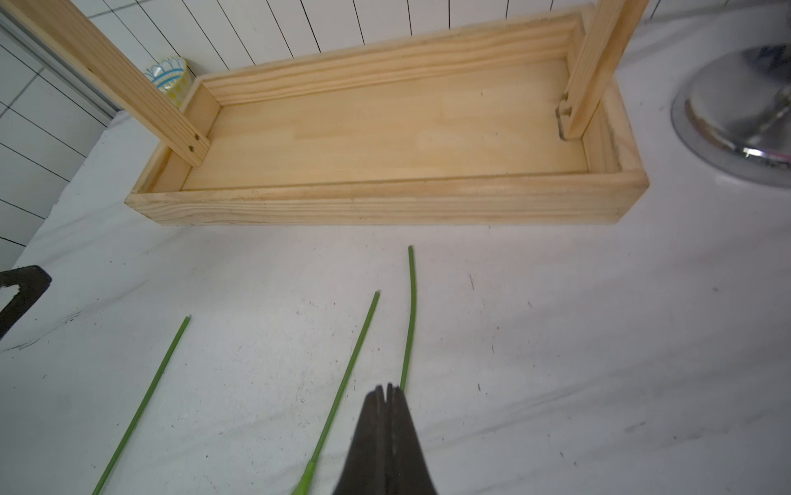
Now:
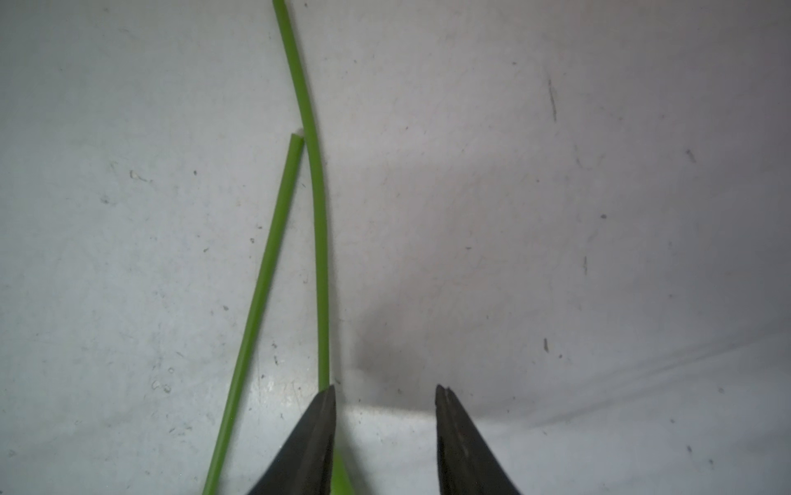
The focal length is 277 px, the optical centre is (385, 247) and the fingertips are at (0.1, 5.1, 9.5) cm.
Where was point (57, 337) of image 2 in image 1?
[261, 371]
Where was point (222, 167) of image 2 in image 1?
[345, 301]
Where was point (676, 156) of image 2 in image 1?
[523, 304]
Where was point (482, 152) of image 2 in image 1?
[446, 300]
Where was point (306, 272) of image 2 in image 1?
[373, 346]
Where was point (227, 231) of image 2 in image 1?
[342, 327]
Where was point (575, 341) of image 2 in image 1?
[493, 386]
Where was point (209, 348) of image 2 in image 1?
[325, 380]
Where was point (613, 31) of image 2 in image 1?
[492, 259]
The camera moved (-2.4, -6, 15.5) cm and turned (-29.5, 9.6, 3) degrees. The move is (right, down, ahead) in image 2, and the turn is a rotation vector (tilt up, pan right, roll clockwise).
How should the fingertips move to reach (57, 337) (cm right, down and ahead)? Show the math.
In image 1: (261, 371)
Lens distortion: small
Corrected for the turn = (261, 371) rotated by (29.5, -9.6, -3) degrees = (218, 232)
Shift in x = 218 - 57 = 161 px
Pixels from centre = 218 - 385 = -167 px
Depth = (focal length * move right - pixels from centre * move ahead) / shift = (277 * (-2.4) - (-167) * 15.5) / 161 = (-664.8 - (-2588.5)) / 161 = 1923.7 / 161 = 11.9 cm
Right of the camera: about -14.2 cm
Down from the camera: about 3.6 cm
Offset = (right, down, depth) - fingertips = (-14.2, 3.6, 11.9) - (0.1, 5.1, 9.5) = (-14.3, -1.5, 2.4) cm
Is that point where the fingertips would close? no
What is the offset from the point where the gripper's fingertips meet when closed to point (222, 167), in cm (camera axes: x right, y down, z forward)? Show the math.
In image 1: (345, 301)
Lens distortion: small
Corrected for the turn = (345, 301) rotated by (29.5, -9.6, -3) degrees = (292, 157)
Shift in x = 292 - 222 = 70 px
Pixels from centre = 292 - 385 = -93 px
Depth = (focal length * move right - pixels from centre * move ahead) / shift = (277 * (-2.4) - (-93) * 15.5) / 70 = (-664.8 - (-1441.5)) / 70 = 776.7 / 70 = 11.1 cm
Right of the camera: about -6.6 cm
Down from the camera: about -3.0 cm
Offset = (right, down, depth) - fingertips = (-6.6, -3.0, 11.1) - (0.1, 5.1, 9.5) = (-6.7, -8.1, 1.6) cm
Is that point where the fingertips would close? no
